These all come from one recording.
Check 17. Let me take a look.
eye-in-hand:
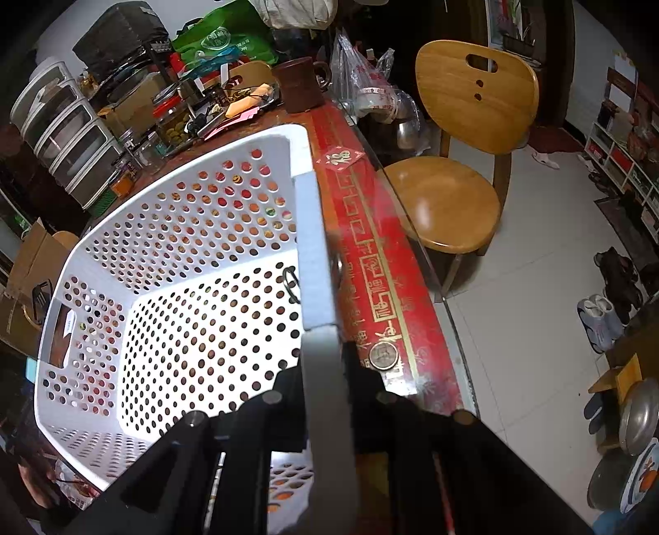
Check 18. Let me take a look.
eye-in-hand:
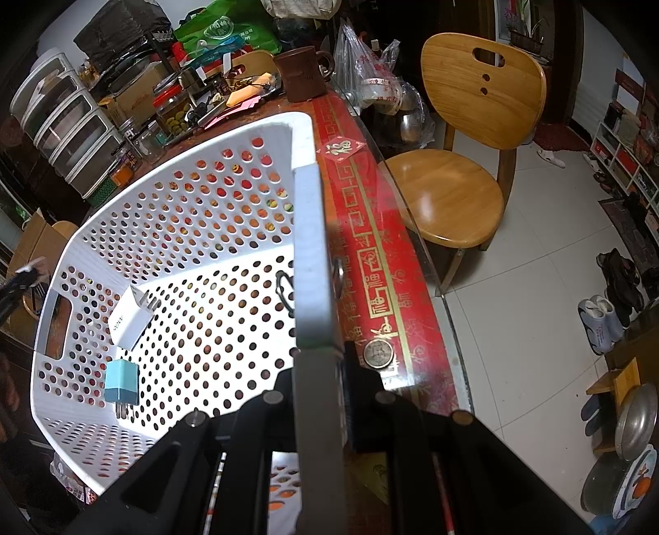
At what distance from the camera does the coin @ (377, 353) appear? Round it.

around 18 centimeters

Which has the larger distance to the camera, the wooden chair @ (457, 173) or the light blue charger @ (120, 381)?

the wooden chair

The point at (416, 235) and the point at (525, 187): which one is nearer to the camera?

the point at (416, 235)

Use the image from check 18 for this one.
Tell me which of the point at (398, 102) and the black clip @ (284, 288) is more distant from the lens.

the point at (398, 102)

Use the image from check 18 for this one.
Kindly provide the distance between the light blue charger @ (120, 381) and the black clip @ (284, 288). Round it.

around 20 centimeters

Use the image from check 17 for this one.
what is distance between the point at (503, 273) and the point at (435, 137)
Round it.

around 67 centimeters

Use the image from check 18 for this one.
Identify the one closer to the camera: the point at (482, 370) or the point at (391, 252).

the point at (391, 252)

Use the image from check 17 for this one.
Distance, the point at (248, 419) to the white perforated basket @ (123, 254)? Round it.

around 25 centimeters

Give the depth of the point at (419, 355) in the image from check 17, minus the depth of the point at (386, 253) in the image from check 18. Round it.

-4 centimeters

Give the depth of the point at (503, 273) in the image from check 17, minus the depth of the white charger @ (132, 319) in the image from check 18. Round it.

73 centimeters

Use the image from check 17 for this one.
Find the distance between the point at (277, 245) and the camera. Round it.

around 23 centimeters

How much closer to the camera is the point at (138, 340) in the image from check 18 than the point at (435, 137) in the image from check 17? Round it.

62 centimeters

